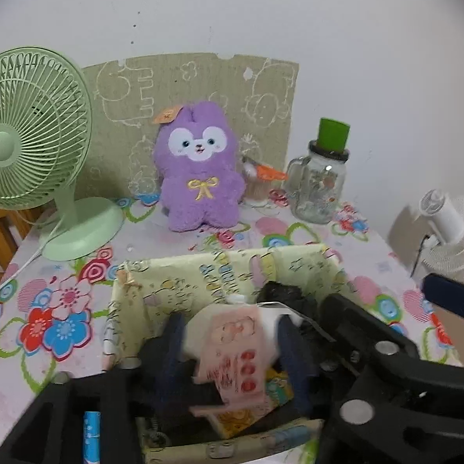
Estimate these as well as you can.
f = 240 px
### Estimate how far the green lid at (333,135) lies from the fabric storage box at (131,292) in the physical scene. Use mm. Format: JSON
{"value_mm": 359}

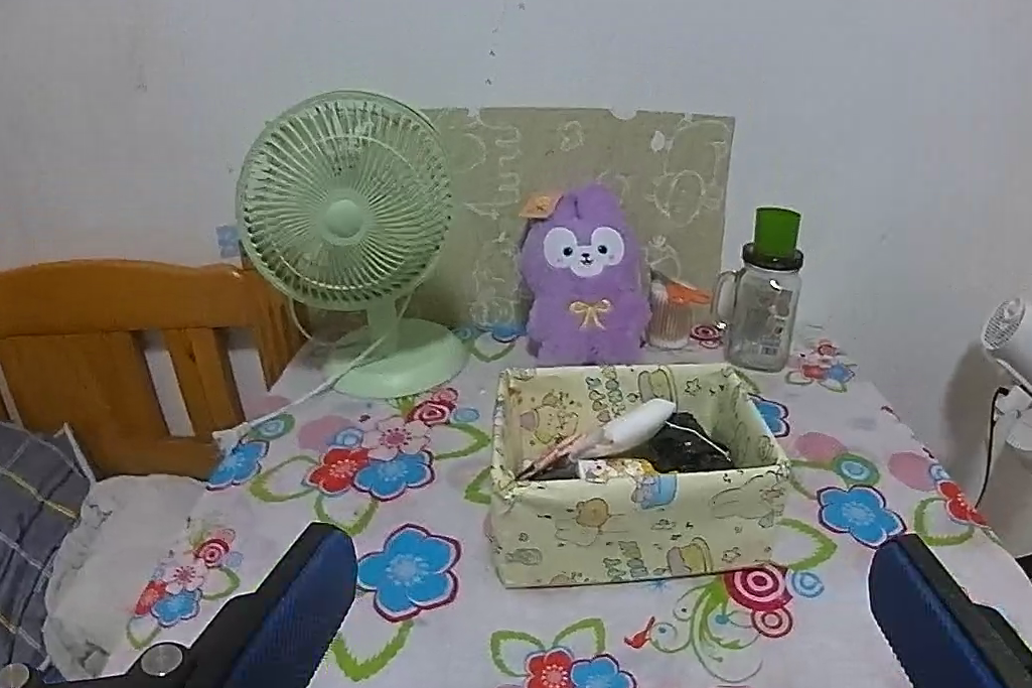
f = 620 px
### Estimate how far the green desk fan at (346,243) lies from the wooden bed headboard at (90,344) in the physical scene. Use mm. Format: JSON
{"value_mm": 609}

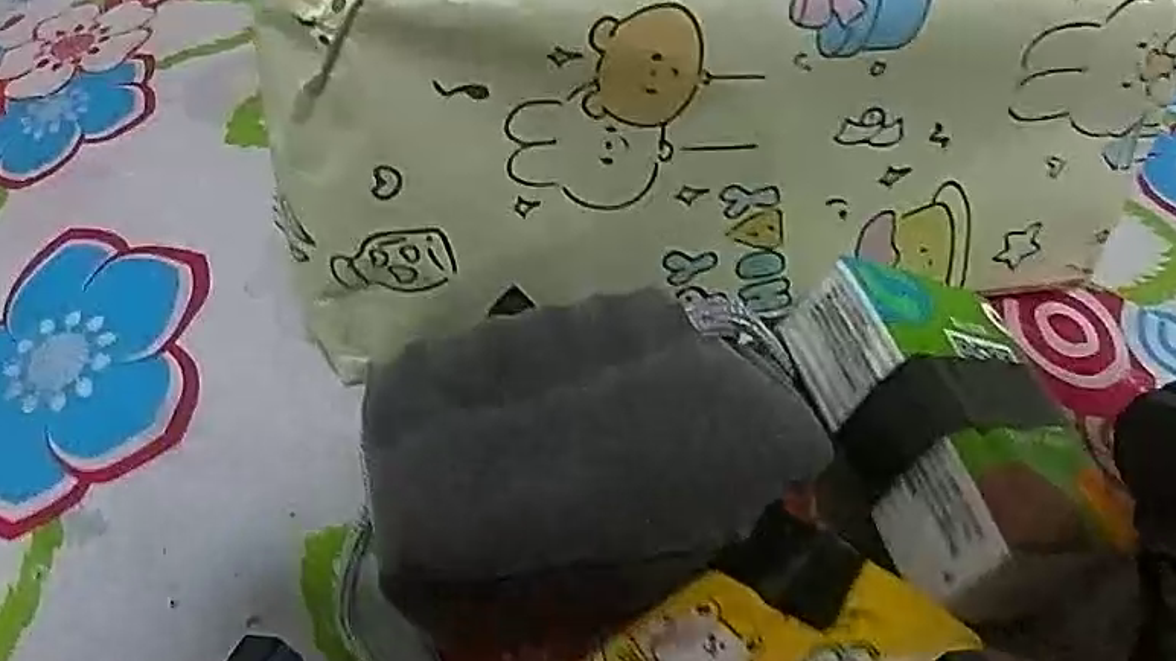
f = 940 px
### Estimate how far the green tissue pack at (961,450) lies from the pale yellow fabric bin at (718,99) in the physical scene. Use mm. Format: JSON
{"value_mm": 74}

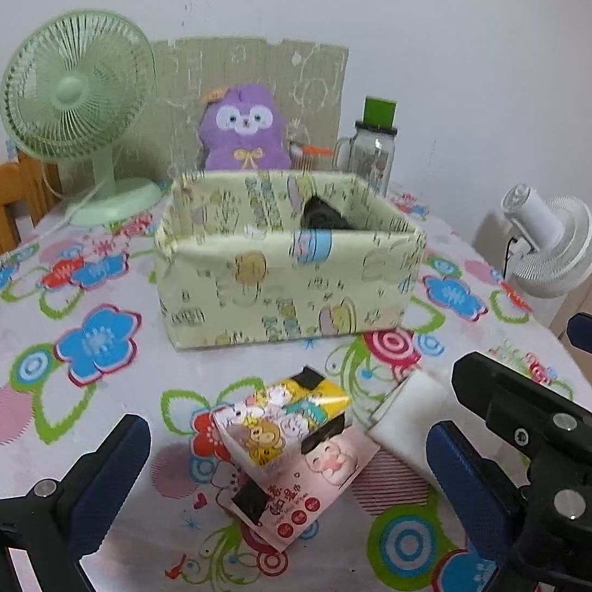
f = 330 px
### Estimate how far the green lid at (379,114) lies from the pale yellow patterned box at (282,274) in the physical scene. Use mm. Format: JSON
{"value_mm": 408}

